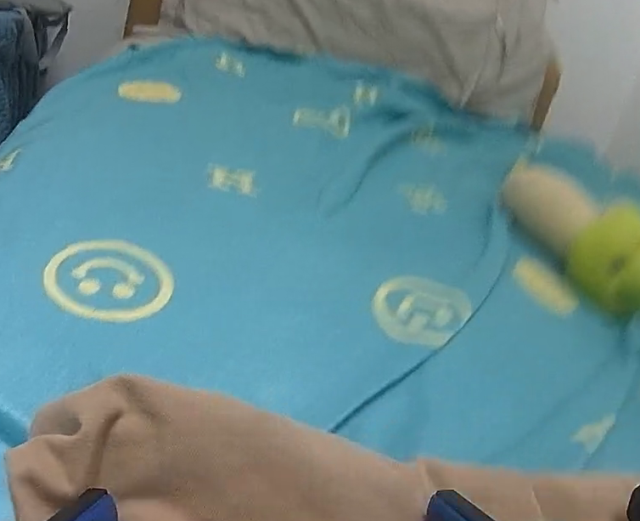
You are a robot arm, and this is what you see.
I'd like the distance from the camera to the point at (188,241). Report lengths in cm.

Estimated at 42.2 centimetres.

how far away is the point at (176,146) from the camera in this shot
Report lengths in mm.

It's about 566 millimetres away.

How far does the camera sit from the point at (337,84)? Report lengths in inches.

The camera is 35.6 inches from the point at (337,84).

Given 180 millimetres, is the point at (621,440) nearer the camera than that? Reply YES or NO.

NO

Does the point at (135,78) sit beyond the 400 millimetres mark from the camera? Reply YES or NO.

YES

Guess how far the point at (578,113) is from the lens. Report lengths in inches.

Looks like 54.2 inches.

